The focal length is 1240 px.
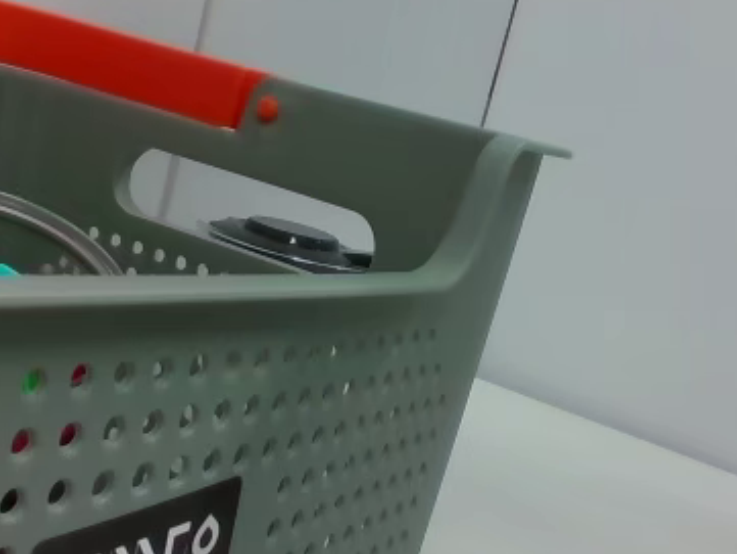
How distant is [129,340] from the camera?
0.687ft

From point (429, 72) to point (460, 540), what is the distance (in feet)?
1.290

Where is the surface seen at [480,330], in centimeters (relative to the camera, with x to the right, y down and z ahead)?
(3.2, 1.5, 35.2)

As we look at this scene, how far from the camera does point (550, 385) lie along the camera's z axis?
3.169 ft

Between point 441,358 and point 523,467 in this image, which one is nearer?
point 441,358

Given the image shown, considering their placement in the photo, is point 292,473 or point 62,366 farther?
point 292,473

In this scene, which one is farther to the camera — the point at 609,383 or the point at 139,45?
the point at 609,383

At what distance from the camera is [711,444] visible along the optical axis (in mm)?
912

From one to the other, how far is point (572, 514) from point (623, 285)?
293mm

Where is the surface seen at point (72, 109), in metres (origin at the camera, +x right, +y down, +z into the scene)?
(-0.112, -0.064, 0.472)

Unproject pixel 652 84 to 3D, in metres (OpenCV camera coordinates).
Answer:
(0.209, -0.142, 0.934)

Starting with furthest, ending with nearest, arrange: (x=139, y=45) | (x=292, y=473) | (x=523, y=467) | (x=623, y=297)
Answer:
(x=623, y=297) → (x=523, y=467) → (x=139, y=45) → (x=292, y=473)

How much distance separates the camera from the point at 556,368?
3.157ft

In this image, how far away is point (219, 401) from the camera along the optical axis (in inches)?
9.44

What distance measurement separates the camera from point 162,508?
23.3cm

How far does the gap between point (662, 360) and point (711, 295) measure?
5.9 centimetres

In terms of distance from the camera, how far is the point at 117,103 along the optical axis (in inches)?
18.33

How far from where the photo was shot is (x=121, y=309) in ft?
0.670

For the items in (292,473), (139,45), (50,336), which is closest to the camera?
(50,336)

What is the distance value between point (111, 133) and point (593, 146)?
0.556 m

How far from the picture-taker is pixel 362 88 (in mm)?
804

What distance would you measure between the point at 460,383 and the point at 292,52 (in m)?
0.409

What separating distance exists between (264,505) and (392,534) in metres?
0.083
